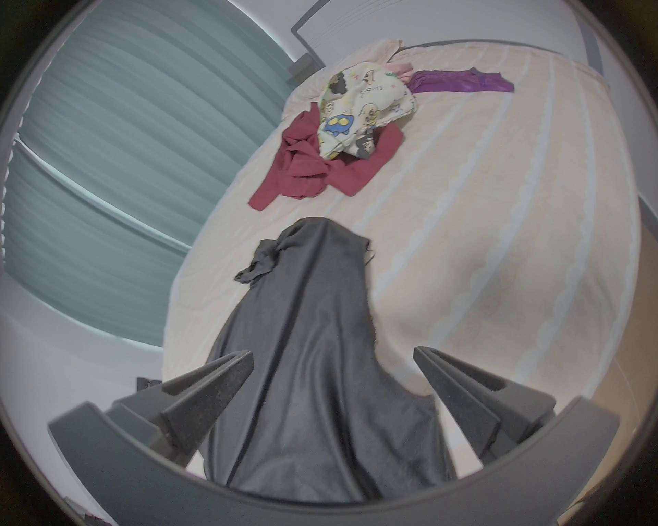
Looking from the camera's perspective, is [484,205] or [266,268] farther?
[266,268]

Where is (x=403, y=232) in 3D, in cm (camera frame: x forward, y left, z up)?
(19.3, -8.7, 3.5)

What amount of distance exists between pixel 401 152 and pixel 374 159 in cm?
4.5

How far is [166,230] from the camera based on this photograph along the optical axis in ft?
3.792

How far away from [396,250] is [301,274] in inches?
5.20

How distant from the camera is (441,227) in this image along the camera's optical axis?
167mm

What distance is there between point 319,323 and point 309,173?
247mm

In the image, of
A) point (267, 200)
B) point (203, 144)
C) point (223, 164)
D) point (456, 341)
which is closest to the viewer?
point (456, 341)

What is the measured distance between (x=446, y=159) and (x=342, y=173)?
152 millimetres

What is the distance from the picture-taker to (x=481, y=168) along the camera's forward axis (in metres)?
0.155

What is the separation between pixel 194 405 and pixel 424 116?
0.436 meters

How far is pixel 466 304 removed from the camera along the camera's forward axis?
0.424 ft

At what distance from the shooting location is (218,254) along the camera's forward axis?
0.566 m

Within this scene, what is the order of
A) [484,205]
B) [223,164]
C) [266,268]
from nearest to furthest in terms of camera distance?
[484,205] → [266,268] → [223,164]

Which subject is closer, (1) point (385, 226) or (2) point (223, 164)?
(1) point (385, 226)

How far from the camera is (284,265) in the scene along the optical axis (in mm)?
281

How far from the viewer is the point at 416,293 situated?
0.526 ft

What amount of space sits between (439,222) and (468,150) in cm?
12.4

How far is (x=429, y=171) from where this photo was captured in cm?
19.9

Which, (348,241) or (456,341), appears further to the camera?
(348,241)

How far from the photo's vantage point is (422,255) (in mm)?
171

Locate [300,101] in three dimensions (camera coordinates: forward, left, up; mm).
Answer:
(752, 154, 878)

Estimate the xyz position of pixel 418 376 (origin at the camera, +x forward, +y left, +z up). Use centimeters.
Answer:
(13.0, -7.9, -10.0)
